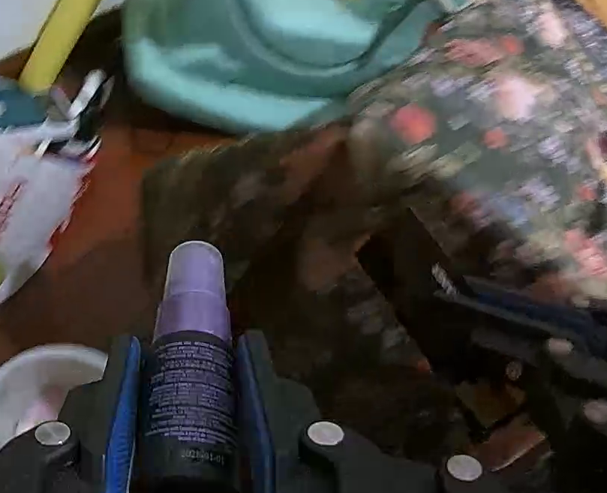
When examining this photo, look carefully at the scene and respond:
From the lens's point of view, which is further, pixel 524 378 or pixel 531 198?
pixel 531 198

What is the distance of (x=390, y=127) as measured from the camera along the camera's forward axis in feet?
0.841

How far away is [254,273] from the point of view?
377mm

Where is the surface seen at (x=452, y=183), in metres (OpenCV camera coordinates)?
(0.087, -0.035, 0.256)

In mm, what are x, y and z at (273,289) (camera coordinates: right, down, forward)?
(-25, 36, 385)

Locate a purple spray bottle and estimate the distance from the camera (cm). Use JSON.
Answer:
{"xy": [187, 386], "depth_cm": 10.3}

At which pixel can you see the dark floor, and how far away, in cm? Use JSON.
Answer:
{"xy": [108, 213], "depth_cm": 67.4}

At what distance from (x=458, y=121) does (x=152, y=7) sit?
22.12 inches

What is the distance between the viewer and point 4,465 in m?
0.059

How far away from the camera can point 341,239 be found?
30.2cm

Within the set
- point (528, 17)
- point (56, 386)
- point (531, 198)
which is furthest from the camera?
point (56, 386)

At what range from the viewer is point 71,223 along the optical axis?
0.643 metres

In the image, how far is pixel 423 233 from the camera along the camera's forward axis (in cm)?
14.3

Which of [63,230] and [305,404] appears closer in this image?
[305,404]

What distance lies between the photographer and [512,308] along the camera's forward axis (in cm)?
12.9

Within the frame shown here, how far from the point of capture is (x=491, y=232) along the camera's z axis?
0.260m

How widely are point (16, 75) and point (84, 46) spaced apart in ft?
0.473

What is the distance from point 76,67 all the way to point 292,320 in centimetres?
66.8

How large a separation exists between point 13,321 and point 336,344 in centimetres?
47.5
